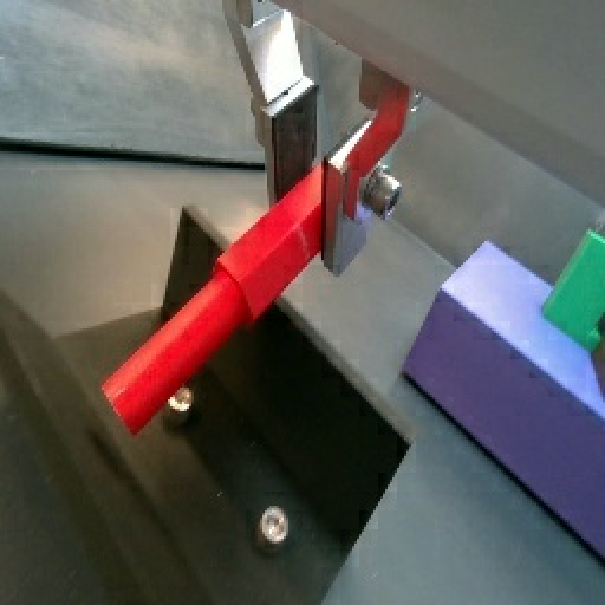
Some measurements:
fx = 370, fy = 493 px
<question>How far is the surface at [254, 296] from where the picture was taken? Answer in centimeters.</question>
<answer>Approximately 12.4 centimeters</answer>
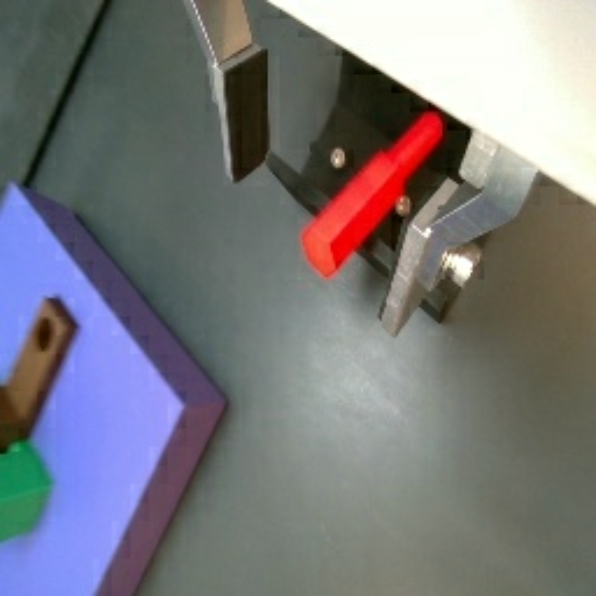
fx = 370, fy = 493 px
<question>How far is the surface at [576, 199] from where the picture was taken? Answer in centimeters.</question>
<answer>Approximately 20.0 centimeters</answer>
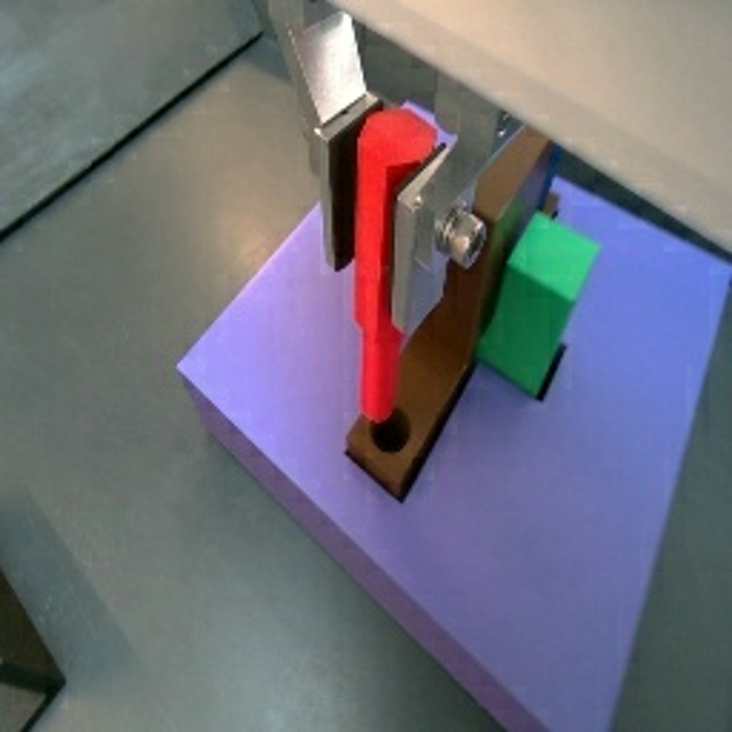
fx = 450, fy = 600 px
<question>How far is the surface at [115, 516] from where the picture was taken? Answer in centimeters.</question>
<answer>Approximately 26.2 centimeters</answer>
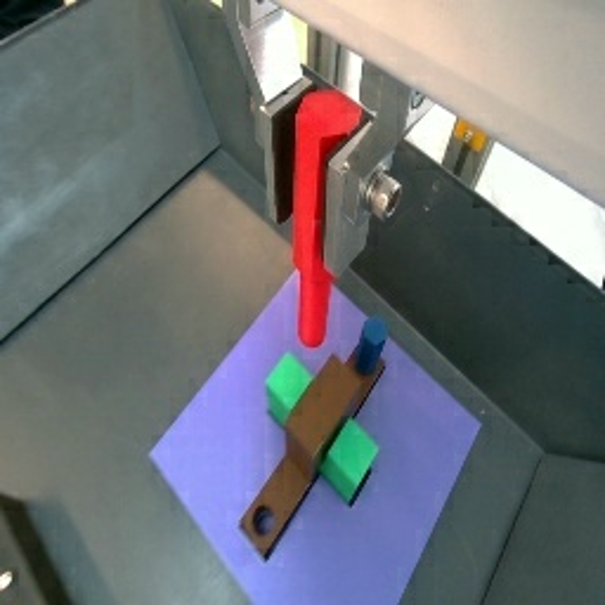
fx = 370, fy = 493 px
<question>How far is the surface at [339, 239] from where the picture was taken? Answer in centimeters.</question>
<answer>Approximately 13.1 centimeters</answer>
